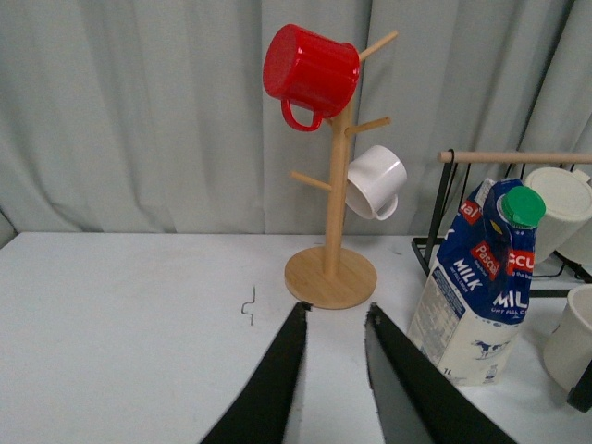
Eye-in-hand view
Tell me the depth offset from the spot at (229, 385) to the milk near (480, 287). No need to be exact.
-2 inches

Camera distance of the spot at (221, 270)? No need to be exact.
21 inches

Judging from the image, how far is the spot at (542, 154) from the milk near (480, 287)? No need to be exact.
11 inches

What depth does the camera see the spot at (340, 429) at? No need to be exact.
13 inches

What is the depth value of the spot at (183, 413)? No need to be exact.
13 inches

